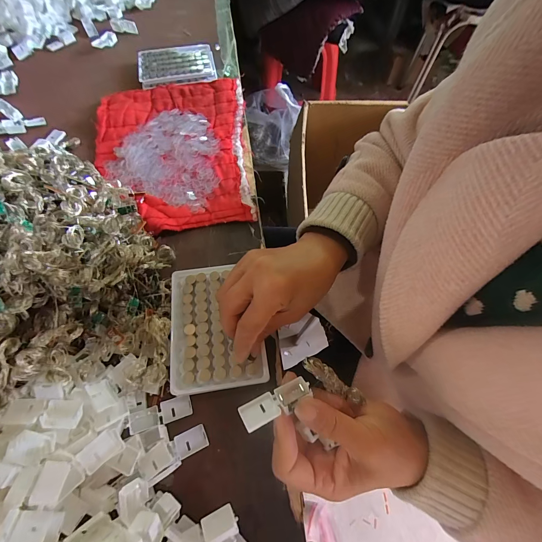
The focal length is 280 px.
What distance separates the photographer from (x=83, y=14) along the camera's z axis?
0.607 meters

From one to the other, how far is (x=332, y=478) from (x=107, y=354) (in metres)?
0.231

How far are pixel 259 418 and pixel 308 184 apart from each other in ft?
2.833

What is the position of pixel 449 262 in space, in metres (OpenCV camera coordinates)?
(0.114, -0.005, 0.181)

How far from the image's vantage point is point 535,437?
16.8 cm

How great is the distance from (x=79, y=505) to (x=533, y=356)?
33.4cm

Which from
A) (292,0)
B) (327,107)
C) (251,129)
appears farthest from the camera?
(251,129)

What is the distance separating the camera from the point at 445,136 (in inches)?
7.61

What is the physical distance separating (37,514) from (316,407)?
208mm

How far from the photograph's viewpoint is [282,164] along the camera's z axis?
132.2 centimetres

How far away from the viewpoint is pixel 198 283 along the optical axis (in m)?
0.312

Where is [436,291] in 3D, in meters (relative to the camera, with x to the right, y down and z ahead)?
(0.112, 0.014, 0.191)

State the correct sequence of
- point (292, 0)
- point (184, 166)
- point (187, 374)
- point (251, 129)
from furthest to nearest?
1. point (251, 129)
2. point (292, 0)
3. point (184, 166)
4. point (187, 374)

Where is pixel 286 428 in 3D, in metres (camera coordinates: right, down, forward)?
(0.011, 0.117, 0.208)

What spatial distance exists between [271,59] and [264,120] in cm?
23.7

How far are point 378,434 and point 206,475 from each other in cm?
15.6

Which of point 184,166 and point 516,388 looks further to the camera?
point 184,166

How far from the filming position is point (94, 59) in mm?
534

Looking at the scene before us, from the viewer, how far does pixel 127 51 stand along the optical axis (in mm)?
552

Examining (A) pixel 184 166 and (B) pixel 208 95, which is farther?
(B) pixel 208 95

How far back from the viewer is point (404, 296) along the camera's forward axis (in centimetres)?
20.7

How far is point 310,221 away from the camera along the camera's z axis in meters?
0.290
